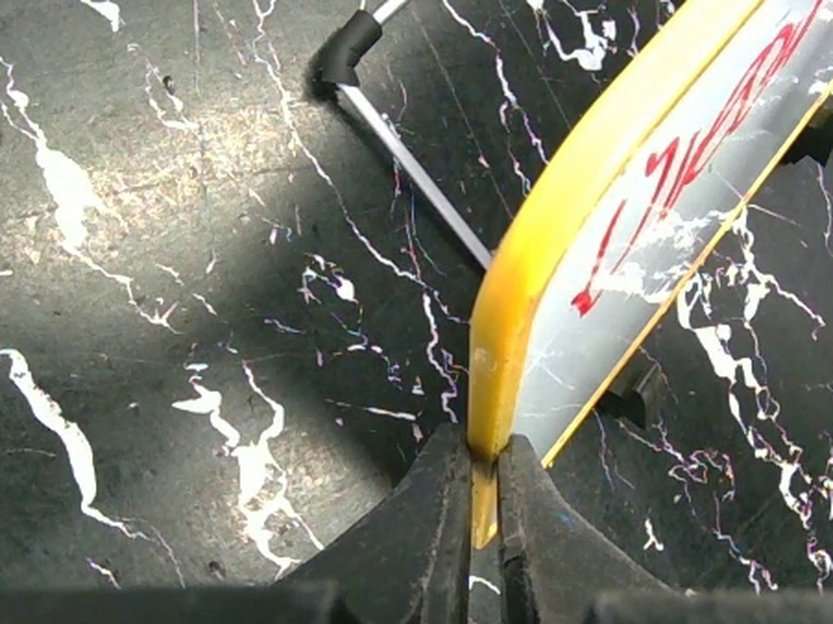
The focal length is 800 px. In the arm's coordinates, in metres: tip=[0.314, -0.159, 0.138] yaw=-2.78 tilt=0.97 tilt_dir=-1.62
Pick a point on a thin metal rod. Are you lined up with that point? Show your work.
Thin metal rod: pixel (364, 109)
Going straight down, the gripper lands at: (296, 396)
Gap right in the image ≈ 0.021 m
Gap up in the image ≈ 0.093 m
Image right, in the arm's axes = (cos(yaw), sin(yaw)) = (cos(-2.78), sin(-2.78)) = (-0.935, -0.354)
Image up, in the arm's axes = (-sin(yaw), cos(yaw)) = (0.354, -0.935)
Move = gap right · image right + gap up · image up = 0.021 · (-0.935, -0.354) + 0.093 · (0.354, -0.935) = (0.013, -0.094) m
Target = tip + move = (0.314, -0.159) + (0.013, -0.094) = (0.327, -0.253) m
Distance to move = √(0.013² + (-0.094)²) = 0.095 m
Lined up (within 0.02 m)? 0.095 ≥ 0.02, so no
